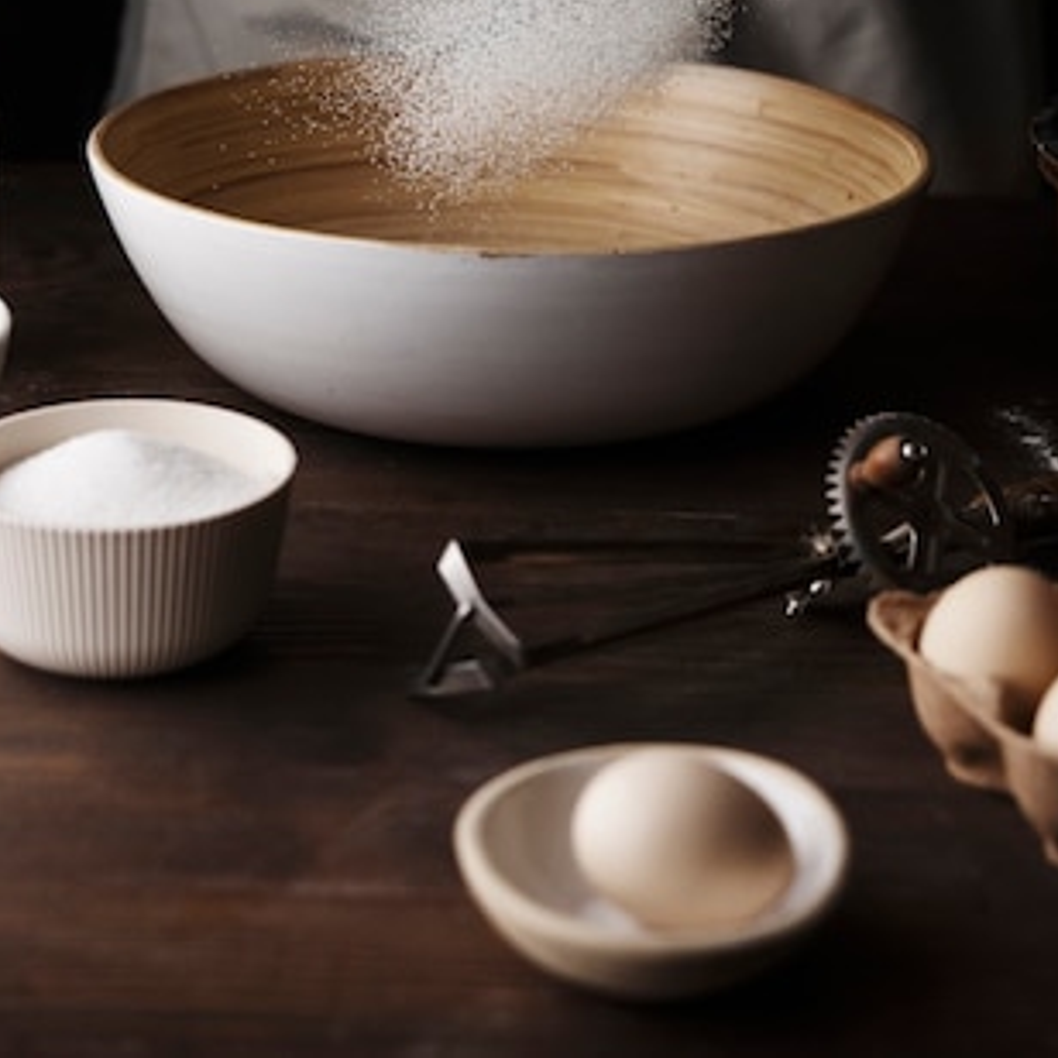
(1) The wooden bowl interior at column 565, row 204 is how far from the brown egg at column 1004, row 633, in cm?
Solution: distance from the brown egg at column 1004, row 633 to the wooden bowl interior at column 565, row 204 is roughly 46.6 cm
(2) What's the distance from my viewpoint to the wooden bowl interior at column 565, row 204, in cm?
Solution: The camera depth at the wooden bowl interior at column 565, row 204 is 151.5 cm.
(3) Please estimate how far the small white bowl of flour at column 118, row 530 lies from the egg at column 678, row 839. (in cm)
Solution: Between the small white bowl of flour at column 118, row 530 and the egg at column 678, row 839, the distance is 20.7 cm.
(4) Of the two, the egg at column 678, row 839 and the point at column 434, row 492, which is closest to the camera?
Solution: Of the egg at column 678, row 839 and the point at column 434, row 492, the one in front from the camera's view is the egg at column 678, row 839.
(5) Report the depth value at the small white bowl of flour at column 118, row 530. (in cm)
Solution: In this image, the depth of the small white bowl of flour at column 118, row 530 is roughly 112.0 cm.
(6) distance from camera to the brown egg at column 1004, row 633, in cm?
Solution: The estimated depth of the brown egg at column 1004, row 633 from the camera is 107.1 cm.
